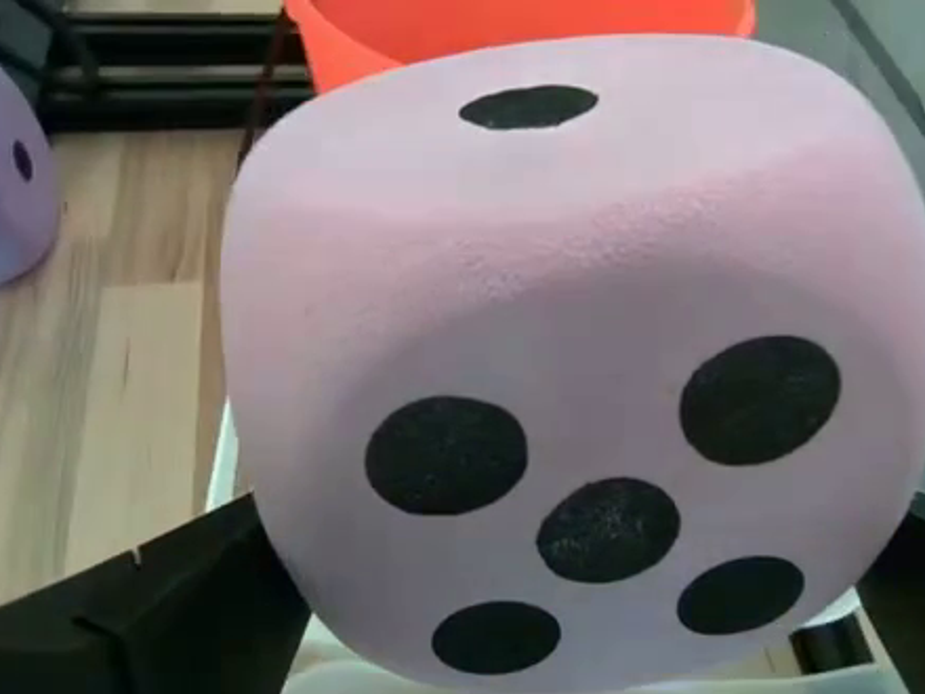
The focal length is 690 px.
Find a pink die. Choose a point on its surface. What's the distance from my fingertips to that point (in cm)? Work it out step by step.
Where the fingertips would meet: at (590, 497), depth ≈ 10.9 cm
Pink die: at (581, 282), depth ≈ 5.8 cm
Ahead = object depth - fingertip depth = 5.8 - 10.9 = -5.1 cm
Right of the fingertips ≈ -0.6 cm
Down from the fingertips ≈ -2.7 cm
Straight-line distance = √(ahead² + right² + down²) = √((-5.1)² + (-0.6)² + (-2.7)²) = 5.8 cm
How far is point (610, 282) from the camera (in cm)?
5.8
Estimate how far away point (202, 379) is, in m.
0.300
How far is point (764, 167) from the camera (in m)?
0.060
